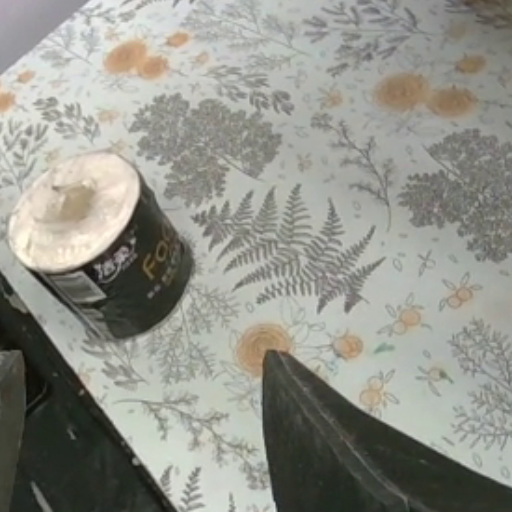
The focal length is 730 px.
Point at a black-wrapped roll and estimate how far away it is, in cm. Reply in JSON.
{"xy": [92, 231], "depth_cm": 47.8}
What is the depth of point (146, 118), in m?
0.671
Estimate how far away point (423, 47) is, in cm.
58.6
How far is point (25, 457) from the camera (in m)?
0.540
